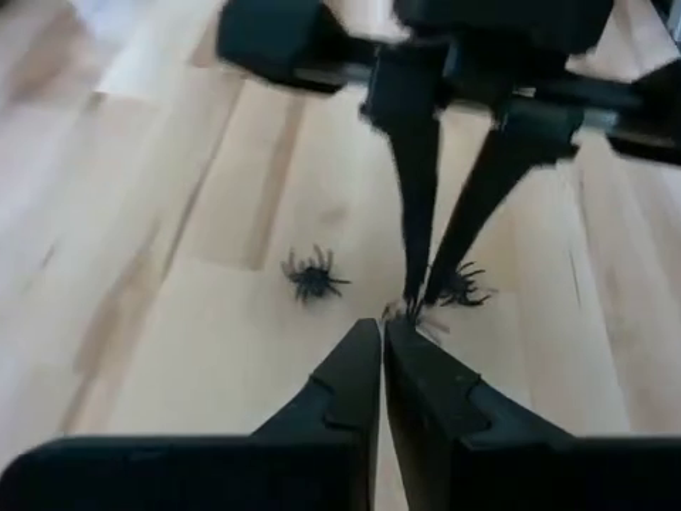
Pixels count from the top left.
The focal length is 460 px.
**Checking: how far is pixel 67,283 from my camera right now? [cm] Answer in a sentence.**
In this image, the depth of pixel 67,283 is roughly 20.9 cm.

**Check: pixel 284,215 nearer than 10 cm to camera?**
No

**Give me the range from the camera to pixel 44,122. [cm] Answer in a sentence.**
Pixel 44,122 lies at roughly 26.5 cm from the camera.

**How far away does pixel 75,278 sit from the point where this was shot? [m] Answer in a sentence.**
In this image, the depth of pixel 75,278 is roughly 0.211 m.

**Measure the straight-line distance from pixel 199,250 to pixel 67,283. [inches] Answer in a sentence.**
Measured in 3D, the distance from pixel 199,250 to pixel 67,283 is 2.4 in.

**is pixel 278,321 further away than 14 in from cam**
No

